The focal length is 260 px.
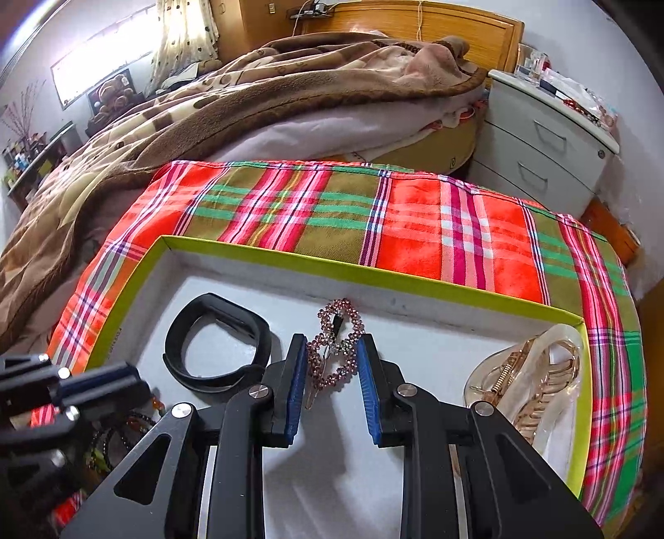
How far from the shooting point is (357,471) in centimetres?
9.4

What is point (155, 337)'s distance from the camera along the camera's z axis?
0.455ft

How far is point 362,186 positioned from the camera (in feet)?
0.66

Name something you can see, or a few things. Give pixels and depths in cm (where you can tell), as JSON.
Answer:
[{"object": "white nightstand", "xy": [539, 137]}, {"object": "black wristband", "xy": [216, 344], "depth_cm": 13.4}, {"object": "brown blanket", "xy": [249, 95], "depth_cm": 34.7}, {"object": "pink rhinestone hair clip", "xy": [335, 344], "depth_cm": 12.9}]

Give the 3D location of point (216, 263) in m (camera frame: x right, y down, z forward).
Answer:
(-0.072, -0.010, 0.150)

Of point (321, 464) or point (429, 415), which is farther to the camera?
point (321, 464)

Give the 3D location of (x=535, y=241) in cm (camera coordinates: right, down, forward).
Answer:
(16.9, -3.0, 15.9)

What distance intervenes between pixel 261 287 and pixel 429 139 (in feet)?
1.92

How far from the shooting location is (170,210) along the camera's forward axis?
0.20m

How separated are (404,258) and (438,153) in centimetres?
57.5

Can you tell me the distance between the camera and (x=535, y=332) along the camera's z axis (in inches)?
4.26

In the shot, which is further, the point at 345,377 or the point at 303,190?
the point at 303,190

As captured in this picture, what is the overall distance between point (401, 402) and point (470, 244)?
132mm

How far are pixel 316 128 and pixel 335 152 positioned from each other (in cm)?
6.7

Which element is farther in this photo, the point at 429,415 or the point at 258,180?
the point at 258,180

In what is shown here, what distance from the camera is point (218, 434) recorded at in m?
0.06

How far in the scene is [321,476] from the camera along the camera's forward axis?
0.09 metres

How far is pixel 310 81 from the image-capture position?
37.7 centimetres
